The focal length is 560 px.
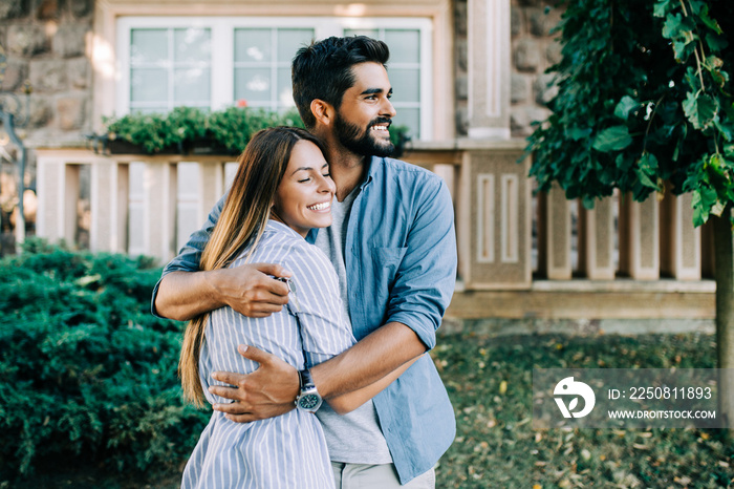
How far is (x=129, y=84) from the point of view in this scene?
667 centimetres

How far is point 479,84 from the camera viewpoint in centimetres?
506

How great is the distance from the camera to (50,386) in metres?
3.18

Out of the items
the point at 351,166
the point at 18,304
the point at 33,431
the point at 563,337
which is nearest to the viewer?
the point at 351,166

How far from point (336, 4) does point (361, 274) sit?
5.69m

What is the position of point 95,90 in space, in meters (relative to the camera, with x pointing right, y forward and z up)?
(-3.13, 6.49, 1.78)

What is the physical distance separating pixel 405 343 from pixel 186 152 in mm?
3966

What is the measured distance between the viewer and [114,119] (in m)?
4.96

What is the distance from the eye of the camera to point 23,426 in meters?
2.88

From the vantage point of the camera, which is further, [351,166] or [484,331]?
[484,331]

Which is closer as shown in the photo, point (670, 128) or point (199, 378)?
point (199, 378)

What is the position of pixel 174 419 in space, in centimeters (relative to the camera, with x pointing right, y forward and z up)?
(-104, 303, -94)

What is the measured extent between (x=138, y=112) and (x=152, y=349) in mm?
2442

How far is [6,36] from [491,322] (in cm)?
624

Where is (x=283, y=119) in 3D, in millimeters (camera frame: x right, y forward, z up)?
(-745, 5016, 1119)

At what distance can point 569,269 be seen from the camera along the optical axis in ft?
16.4

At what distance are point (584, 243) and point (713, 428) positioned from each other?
6.46ft

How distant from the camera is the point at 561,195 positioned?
16.3 feet

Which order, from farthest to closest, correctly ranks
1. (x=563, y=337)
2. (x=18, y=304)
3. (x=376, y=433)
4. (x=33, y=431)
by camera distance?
1. (x=563, y=337)
2. (x=18, y=304)
3. (x=33, y=431)
4. (x=376, y=433)

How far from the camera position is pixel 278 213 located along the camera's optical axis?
5.65 ft

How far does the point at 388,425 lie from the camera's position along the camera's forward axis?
1637 mm

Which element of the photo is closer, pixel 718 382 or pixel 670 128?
pixel 670 128

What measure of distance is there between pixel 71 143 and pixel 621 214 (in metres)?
4.99
